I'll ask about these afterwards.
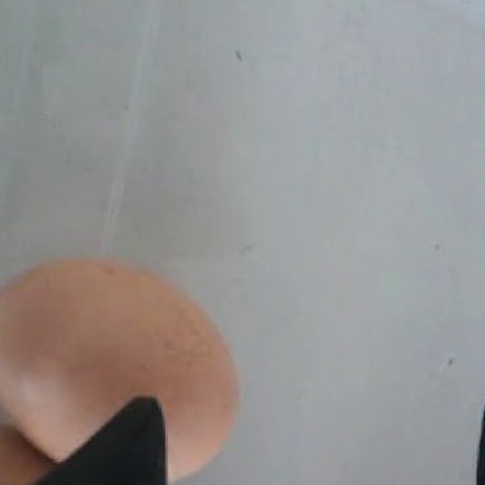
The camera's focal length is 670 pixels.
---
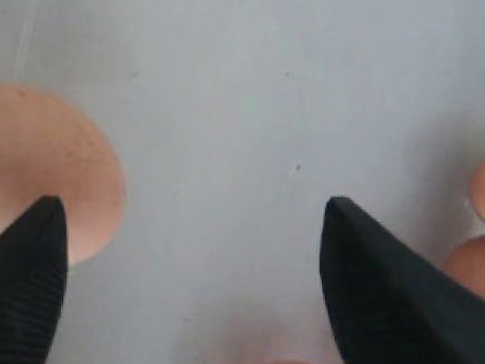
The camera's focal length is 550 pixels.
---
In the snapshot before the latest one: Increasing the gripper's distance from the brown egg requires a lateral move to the right.
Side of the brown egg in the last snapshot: left.
